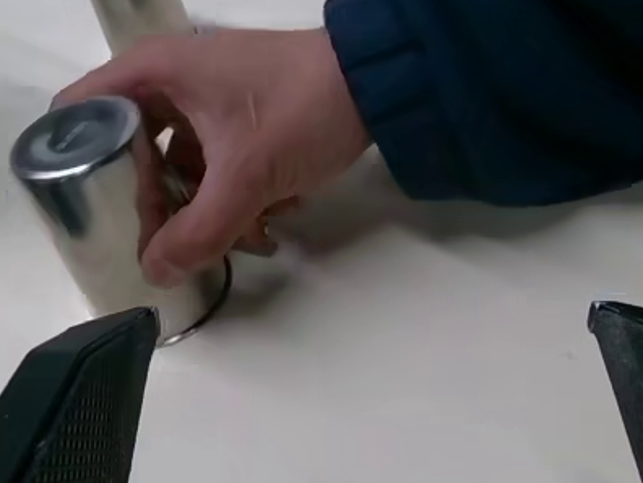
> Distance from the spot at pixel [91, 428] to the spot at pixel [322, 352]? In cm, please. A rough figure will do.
15
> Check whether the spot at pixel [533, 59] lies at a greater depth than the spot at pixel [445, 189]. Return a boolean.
false
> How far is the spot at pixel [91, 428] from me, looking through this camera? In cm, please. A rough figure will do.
7
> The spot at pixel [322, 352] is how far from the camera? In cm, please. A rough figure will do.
22
